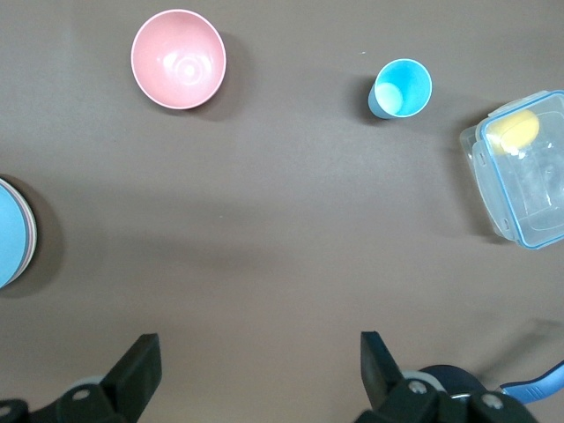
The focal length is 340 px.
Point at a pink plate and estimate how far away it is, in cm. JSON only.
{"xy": [179, 59], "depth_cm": 53.0}
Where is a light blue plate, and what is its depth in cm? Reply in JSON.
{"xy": [12, 222], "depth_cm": 55.2}
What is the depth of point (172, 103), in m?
0.522
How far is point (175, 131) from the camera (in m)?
0.549
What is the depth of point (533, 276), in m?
0.568
